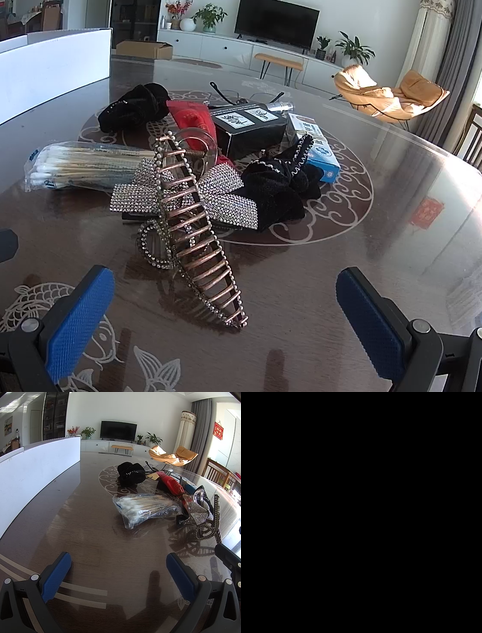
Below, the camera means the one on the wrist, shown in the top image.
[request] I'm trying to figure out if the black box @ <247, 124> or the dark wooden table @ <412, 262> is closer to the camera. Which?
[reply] dark wooden table
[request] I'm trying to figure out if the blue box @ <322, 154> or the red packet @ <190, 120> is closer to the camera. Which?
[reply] red packet
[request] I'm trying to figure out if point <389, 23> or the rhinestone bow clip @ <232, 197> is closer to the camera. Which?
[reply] rhinestone bow clip @ <232, 197>
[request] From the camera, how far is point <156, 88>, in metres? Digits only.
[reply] 0.299
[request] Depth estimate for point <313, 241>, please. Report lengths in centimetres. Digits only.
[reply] 19.9
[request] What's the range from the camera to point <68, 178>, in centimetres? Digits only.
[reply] 17.1
